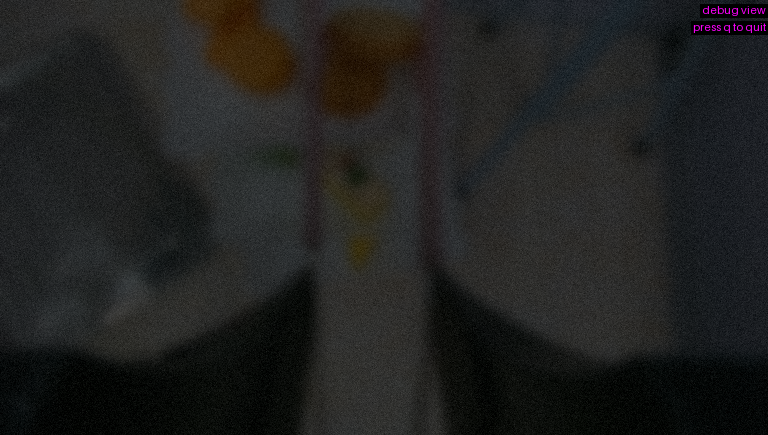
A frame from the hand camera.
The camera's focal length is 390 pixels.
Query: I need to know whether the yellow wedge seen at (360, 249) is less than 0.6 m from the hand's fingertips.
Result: yes
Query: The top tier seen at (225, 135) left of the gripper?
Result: yes
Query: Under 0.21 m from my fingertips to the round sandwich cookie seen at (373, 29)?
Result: yes
